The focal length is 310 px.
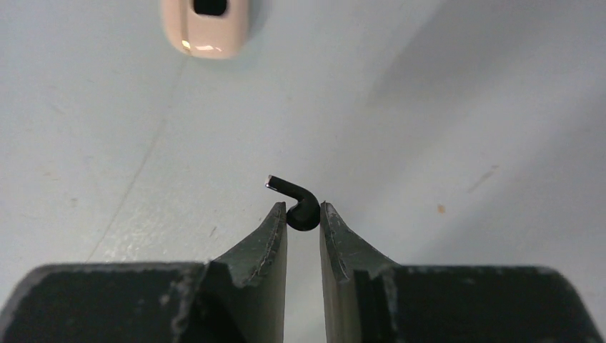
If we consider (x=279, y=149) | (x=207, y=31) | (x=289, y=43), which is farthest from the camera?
(x=279, y=149)

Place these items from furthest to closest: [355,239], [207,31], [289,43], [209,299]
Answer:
1. [289,43]
2. [207,31]
3. [355,239]
4. [209,299]

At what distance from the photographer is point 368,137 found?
19.9 centimetres

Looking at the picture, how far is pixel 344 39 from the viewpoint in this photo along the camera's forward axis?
178mm

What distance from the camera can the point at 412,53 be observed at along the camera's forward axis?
0.586 ft

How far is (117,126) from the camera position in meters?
0.203

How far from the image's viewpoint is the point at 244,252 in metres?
0.085

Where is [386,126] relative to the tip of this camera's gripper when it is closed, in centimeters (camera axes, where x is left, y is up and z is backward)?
(-5.2, 4.6, -4.6)

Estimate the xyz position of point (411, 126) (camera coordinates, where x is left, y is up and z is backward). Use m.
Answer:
(-0.067, 0.029, -0.195)

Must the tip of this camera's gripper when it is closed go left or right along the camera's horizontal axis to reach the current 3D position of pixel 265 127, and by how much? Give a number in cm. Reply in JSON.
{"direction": "left", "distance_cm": 2.5}

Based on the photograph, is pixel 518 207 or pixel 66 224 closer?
pixel 518 207

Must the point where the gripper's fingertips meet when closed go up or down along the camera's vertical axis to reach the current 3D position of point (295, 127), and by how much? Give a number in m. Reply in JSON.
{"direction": "up", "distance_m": 0.046}

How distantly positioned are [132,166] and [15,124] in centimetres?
8.0

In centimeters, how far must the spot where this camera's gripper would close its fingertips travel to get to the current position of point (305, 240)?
8.8

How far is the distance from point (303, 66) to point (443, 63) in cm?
8.3

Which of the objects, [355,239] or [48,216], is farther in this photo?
[48,216]

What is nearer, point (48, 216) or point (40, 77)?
point (40, 77)

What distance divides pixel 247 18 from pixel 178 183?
120 millimetres

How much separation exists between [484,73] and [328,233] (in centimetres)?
15.0

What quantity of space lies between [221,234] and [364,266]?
0.178 meters

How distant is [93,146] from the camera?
0.209 m

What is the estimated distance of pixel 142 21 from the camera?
17.8 centimetres

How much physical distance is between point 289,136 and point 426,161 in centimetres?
9.2

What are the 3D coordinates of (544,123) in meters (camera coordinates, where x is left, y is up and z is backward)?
(-0.150, 0.031, -0.191)

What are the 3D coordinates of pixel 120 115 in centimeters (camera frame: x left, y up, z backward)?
(12.2, 3.8, -20.0)

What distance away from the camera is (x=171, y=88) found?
0.192 meters

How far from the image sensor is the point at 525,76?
7.12 inches
